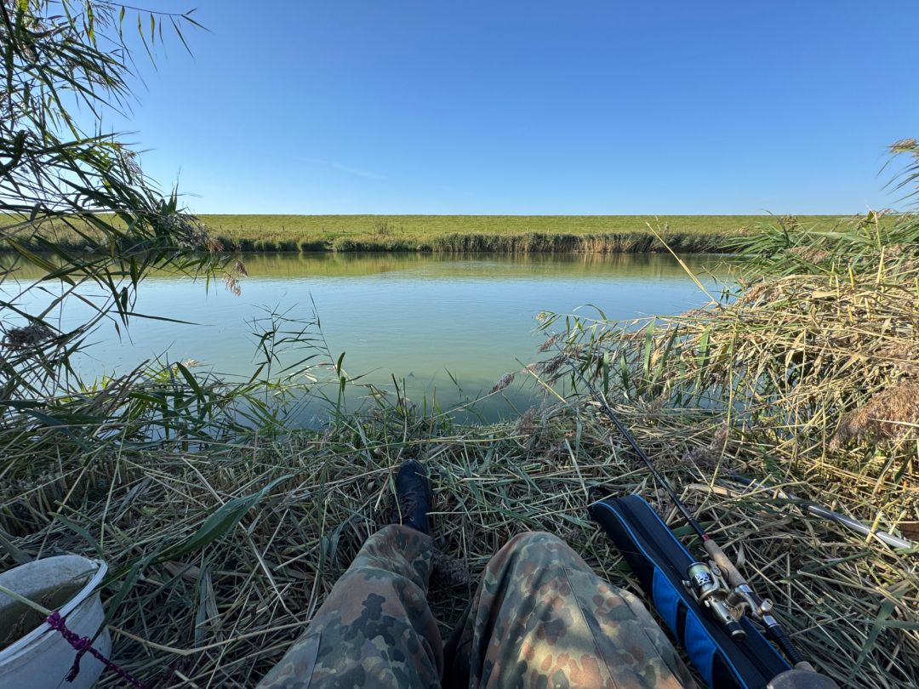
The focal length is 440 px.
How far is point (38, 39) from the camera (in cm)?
120.9
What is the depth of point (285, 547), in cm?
116.6
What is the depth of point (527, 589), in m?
0.936
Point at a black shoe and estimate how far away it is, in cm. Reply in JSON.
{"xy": [413, 497], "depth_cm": 130.4}
